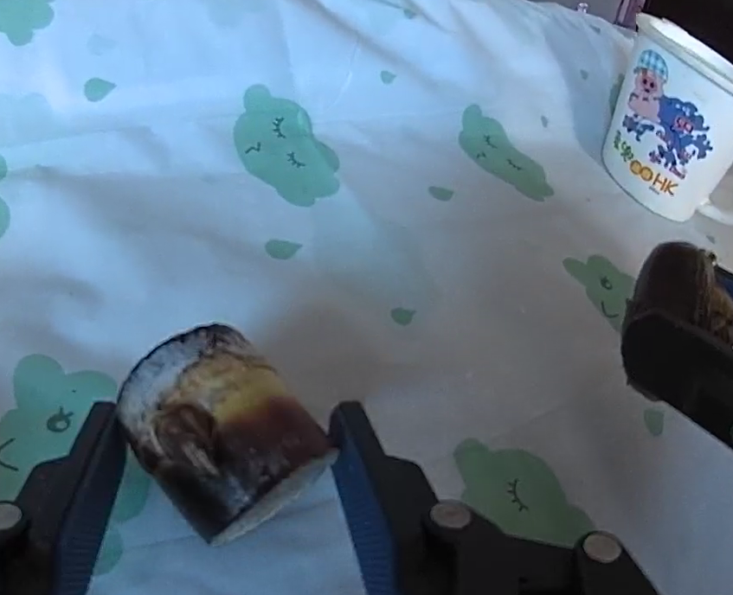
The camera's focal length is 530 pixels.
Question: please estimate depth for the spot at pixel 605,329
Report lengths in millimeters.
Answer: 201 mm

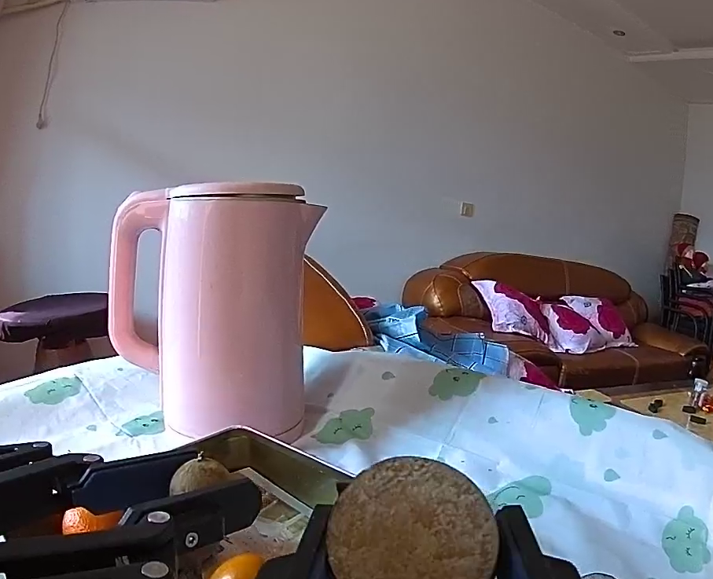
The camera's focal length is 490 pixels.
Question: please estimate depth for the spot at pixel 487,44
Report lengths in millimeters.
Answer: 2918 mm

